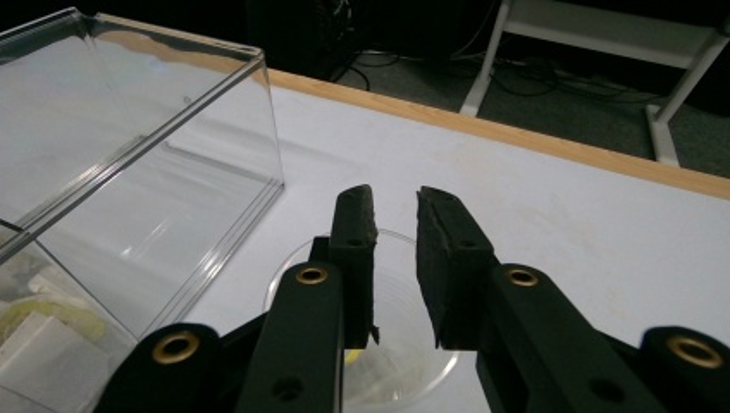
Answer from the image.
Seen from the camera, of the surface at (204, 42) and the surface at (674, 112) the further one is the surface at (674, 112).
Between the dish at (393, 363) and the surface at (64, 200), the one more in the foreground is the surface at (64, 200).
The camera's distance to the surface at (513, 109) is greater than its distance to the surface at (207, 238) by 141.8 centimetres.
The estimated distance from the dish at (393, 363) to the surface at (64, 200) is 17.2 centimetres.
